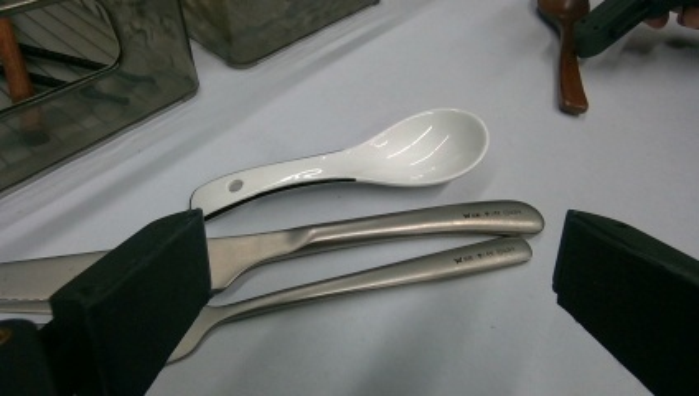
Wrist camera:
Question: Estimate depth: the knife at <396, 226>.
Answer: 14.9cm

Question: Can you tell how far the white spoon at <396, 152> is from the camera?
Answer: 16.9cm

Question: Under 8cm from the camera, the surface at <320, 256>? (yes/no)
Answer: no

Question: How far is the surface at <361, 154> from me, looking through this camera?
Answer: 16.4cm

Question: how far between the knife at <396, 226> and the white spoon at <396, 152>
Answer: 3.9cm

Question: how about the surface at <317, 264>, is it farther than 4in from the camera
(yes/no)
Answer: yes

